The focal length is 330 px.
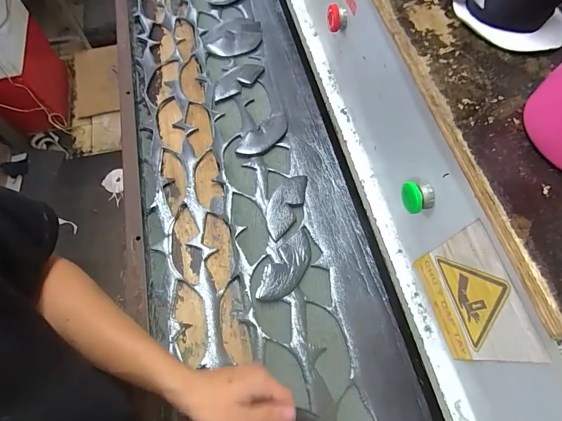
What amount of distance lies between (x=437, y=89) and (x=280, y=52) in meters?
0.569

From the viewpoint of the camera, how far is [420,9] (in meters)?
0.387

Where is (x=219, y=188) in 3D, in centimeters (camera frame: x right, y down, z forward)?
(-12.1, -4.4, 65.1)

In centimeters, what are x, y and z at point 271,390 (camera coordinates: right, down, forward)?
(-1.1, 20.2, 37.5)

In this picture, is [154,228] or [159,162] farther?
[159,162]

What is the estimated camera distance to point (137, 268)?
558mm

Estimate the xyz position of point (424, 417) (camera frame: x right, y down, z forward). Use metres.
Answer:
(0.207, 0.300, 0.480)

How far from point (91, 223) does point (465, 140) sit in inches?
74.56

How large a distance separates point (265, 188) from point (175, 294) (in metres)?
0.250

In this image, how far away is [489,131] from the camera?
1.032ft

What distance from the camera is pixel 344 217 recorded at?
2.025 ft

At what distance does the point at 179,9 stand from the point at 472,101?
848 millimetres

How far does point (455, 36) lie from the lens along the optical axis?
0.368 metres

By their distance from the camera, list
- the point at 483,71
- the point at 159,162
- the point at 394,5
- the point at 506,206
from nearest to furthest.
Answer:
the point at 506,206 < the point at 483,71 < the point at 394,5 < the point at 159,162

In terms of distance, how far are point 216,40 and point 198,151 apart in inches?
13.29

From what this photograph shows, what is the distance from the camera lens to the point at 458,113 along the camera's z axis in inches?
12.63

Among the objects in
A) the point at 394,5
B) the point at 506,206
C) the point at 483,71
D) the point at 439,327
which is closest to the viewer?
the point at 506,206

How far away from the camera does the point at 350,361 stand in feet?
1.694

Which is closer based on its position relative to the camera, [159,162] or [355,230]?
[355,230]

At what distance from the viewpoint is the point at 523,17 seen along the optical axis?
37.1 centimetres

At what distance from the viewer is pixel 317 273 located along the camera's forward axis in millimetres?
577

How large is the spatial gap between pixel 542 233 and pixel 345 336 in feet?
1.111

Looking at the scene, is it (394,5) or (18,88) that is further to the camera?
(18,88)
